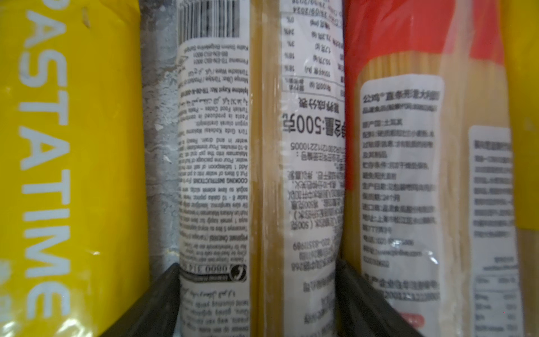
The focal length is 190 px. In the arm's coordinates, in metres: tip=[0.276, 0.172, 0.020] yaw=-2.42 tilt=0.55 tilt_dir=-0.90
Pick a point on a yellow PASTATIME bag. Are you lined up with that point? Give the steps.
Yellow PASTATIME bag: pixel (73, 232)
Where the gripper would land: (254, 272)
Offset right in the picture ≈ -0.072 m
Offset up in the picture ≈ 0.024 m
Picture right, in the arm's axes = (cos(yaw), sin(yaw)) = (cos(-2.42), sin(-2.42)) = (-0.751, -0.661)
Picture up, in the arm's axes = (-sin(yaw), cos(yaw)) = (0.661, -0.751)
Move = offset right · picture right + offset up · picture up = -0.072 · (-0.751, -0.661) + 0.024 · (0.661, -0.751) = (0.070, 0.030) m
Goal = tip + move = (0.276, 0.172) + (0.070, 0.030) = (0.346, 0.202) m
Distance to move = √(0.070² + 0.030²) = 0.076 m
Lined up (within 0.02 m)? 0.076 ≥ 0.02, so no
